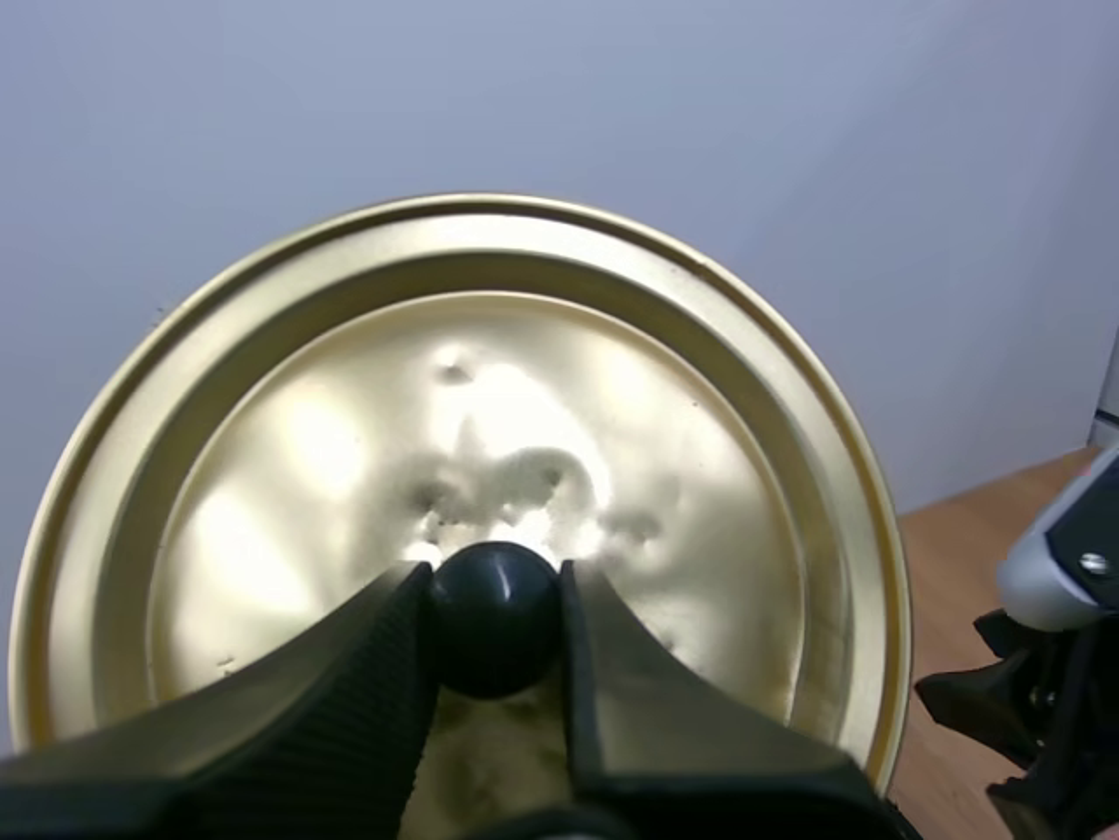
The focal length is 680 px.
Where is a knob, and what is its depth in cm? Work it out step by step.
Location: (493, 604)
Edges: (491, 541), (499, 697)
Size in the image = sqrt((499 - 491)^2 + (697 - 541)^2) = 156 px
Actual size: about 2.7 cm
Distance = focal length * actual size / size in the image = 680 * 2.7 / 156 = 11.8 cm
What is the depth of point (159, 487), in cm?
13.6
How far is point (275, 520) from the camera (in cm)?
13.9
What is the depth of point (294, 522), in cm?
13.9
